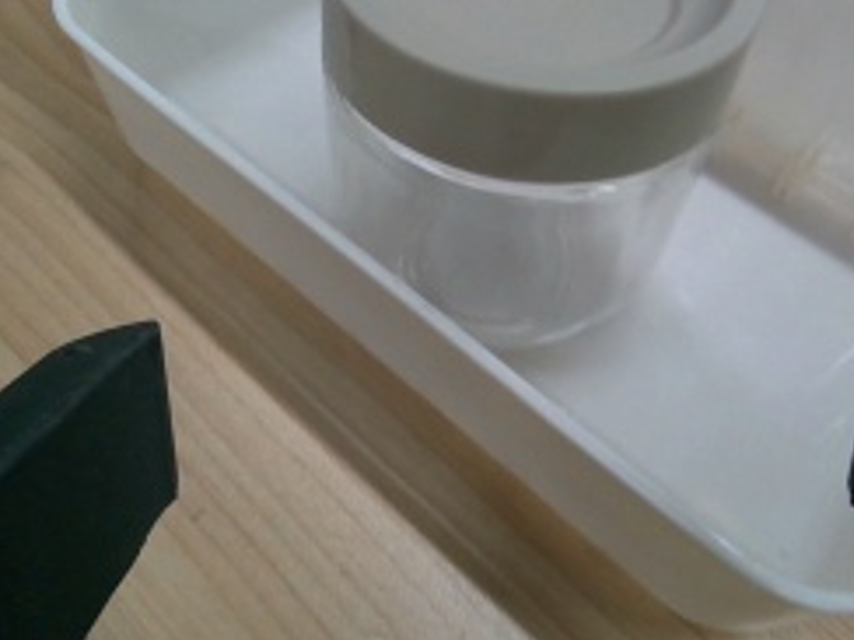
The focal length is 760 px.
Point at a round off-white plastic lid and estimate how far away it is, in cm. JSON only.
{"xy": [540, 15], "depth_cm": 13.2}
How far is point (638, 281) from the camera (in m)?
0.200
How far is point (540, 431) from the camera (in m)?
0.133
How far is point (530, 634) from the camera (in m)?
0.155
